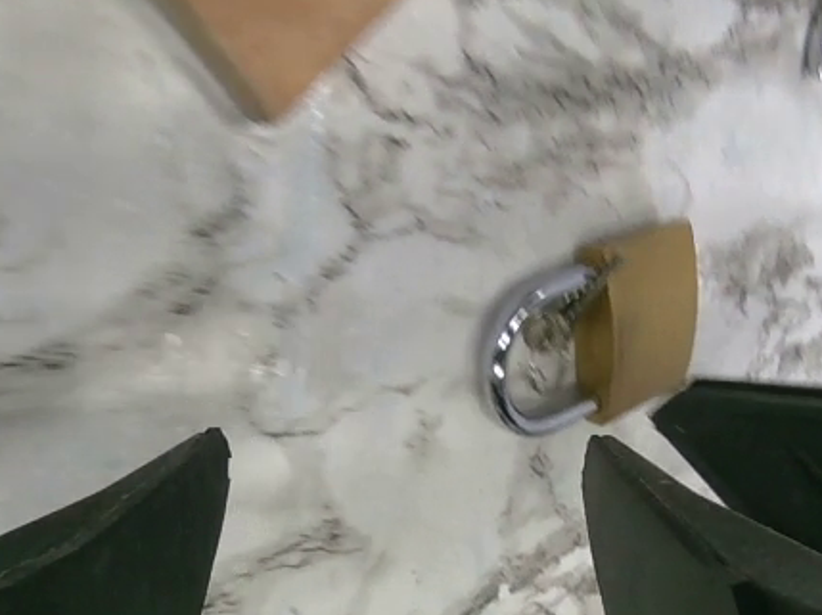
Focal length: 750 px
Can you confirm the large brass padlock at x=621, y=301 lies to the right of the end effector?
yes

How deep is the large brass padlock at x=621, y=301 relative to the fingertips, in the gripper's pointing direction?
Around 9.8 cm to go.

